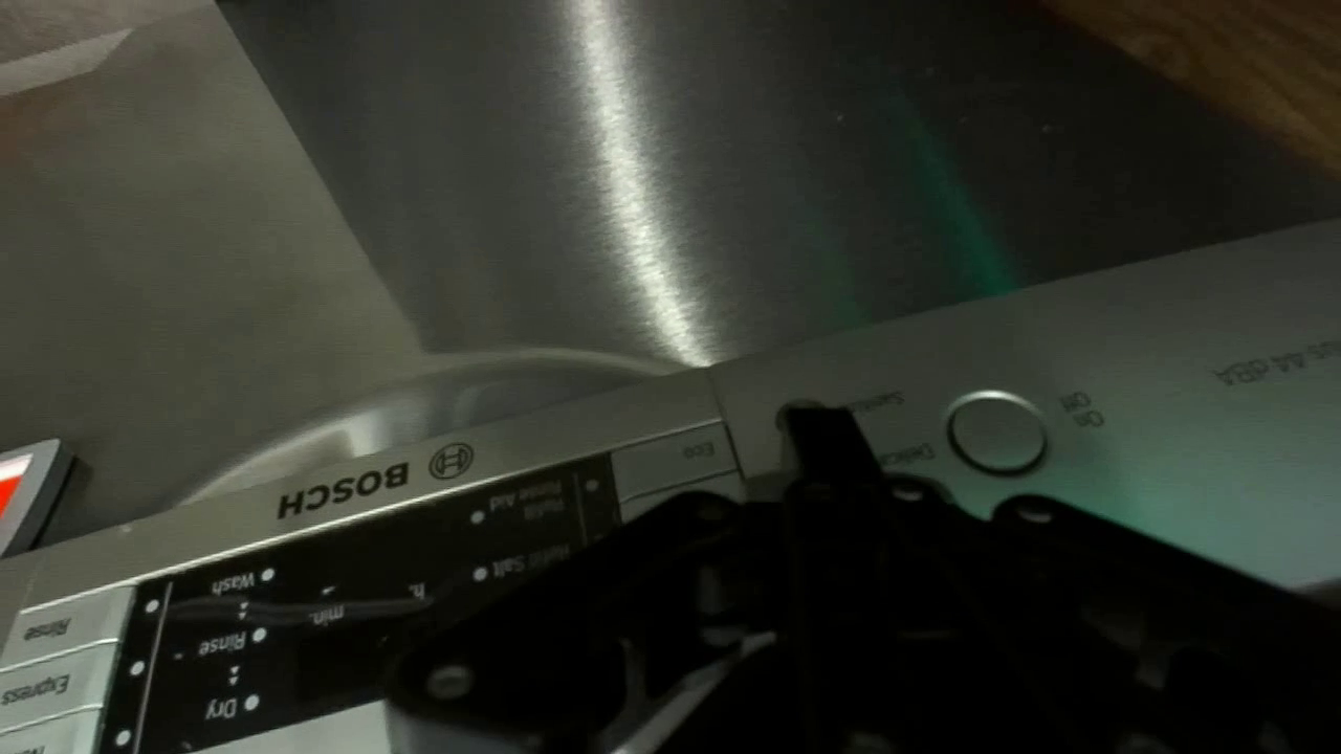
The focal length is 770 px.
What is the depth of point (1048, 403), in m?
0.174
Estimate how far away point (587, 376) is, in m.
0.236
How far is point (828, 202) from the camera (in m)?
0.277
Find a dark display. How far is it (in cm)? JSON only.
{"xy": [286, 616], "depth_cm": 17.5}
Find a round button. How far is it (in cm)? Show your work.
Position in the image: (998, 438)
Opposite edges: (966, 403), (1029, 466)
Size in the image = sqrt((1029 - 966)^2 + (466 - 403)^2) = 89 px
Physical size ≈ 1.9 cm
Depth = focal length * physical size / size in the image = 770 * 1.9 / 89 = 16.4 cm
